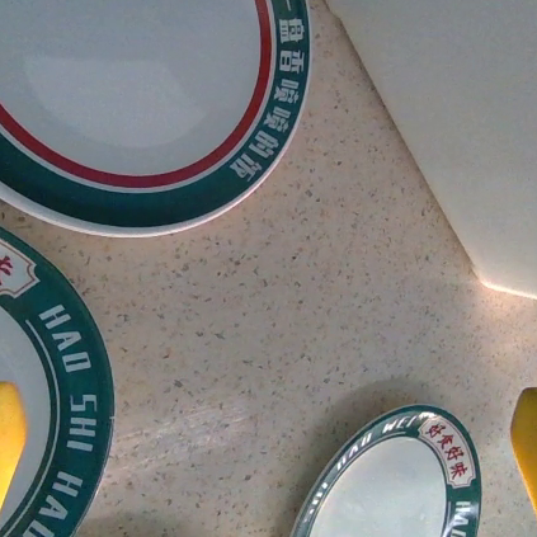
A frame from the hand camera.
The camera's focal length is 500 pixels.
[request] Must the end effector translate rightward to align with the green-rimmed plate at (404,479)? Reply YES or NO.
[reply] YES.
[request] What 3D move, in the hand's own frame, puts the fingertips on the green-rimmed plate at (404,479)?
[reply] 9.6 cm to the right / 23.2 cm down / 15.8 cm forward.
